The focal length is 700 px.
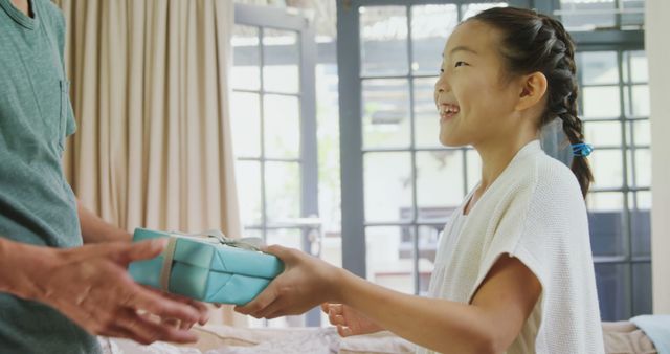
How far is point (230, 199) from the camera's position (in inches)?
135

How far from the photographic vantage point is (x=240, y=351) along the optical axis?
2303mm

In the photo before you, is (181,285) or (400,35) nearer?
(181,285)

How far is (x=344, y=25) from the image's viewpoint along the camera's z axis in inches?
147

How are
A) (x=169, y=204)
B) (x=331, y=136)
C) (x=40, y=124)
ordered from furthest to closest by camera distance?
(x=331, y=136) → (x=169, y=204) → (x=40, y=124)

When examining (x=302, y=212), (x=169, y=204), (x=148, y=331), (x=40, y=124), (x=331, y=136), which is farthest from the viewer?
(x=331, y=136)

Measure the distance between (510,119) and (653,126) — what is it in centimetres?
223

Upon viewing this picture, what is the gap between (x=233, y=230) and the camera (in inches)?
134

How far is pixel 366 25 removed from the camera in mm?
3834

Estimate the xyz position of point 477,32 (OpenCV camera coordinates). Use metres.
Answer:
(0.27, -0.27, 1.31)

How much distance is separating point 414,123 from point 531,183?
2794mm

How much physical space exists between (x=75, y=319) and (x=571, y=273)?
0.70 metres

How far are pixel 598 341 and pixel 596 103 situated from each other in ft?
9.85

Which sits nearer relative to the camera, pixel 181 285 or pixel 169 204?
pixel 181 285

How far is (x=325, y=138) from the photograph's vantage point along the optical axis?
35.8 ft

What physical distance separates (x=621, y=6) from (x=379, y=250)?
9.60 feet

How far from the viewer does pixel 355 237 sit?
3697 mm

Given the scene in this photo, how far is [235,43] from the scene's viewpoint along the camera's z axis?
4105 millimetres

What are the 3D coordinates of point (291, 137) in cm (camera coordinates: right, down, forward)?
(-26, -24, 421)

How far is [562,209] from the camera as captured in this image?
106cm

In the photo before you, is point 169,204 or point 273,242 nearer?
point 169,204

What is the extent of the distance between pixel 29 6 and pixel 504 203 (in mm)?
783

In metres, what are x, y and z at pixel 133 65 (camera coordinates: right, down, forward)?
(-0.97, -0.54, 3.37)
